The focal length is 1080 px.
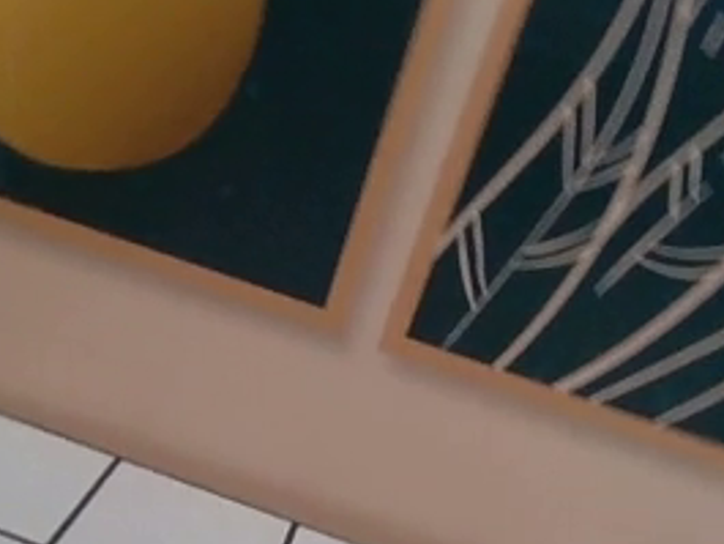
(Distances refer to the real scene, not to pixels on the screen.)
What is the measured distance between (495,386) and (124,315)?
0.190 meters

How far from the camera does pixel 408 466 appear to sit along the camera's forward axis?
55.2 cm

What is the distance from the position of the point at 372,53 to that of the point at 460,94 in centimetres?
4.3

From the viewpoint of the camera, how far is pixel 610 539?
1.804 ft

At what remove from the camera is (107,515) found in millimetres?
506

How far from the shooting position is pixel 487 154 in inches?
19.98

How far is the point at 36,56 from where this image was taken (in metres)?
0.521

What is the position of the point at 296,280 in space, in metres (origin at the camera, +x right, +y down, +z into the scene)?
(-0.033, 0.005, 0.534)

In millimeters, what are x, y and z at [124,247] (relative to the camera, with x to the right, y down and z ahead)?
(-119, -12, 539)

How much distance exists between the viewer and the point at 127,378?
556 millimetres

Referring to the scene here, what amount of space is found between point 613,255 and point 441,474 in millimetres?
137

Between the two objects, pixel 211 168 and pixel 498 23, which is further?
pixel 211 168

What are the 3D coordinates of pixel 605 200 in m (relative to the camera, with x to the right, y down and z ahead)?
(0.108, -0.030, 0.507)

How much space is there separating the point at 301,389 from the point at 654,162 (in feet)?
0.644

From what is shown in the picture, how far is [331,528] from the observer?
1.846ft

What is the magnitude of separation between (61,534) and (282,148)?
0.680ft

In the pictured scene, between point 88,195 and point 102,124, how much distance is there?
0.117 ft

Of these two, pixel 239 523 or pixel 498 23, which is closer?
pixel 498 23

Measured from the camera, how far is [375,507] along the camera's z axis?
0.560 meters

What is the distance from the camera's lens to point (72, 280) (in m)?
0.547
